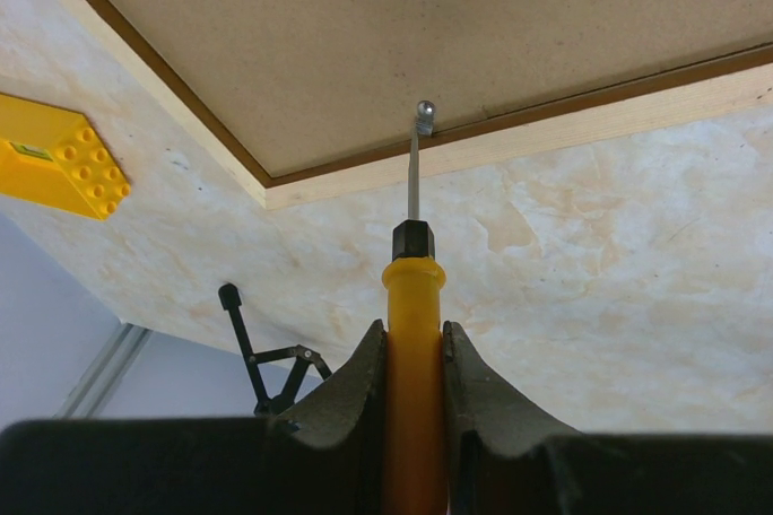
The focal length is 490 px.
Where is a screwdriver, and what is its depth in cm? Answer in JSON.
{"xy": [413, 277], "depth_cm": 13.9}
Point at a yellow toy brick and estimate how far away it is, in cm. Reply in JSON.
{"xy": [7, 138], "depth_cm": 27.2}
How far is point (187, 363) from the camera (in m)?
0.648
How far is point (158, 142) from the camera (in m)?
0.289
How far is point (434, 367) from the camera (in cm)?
12.2
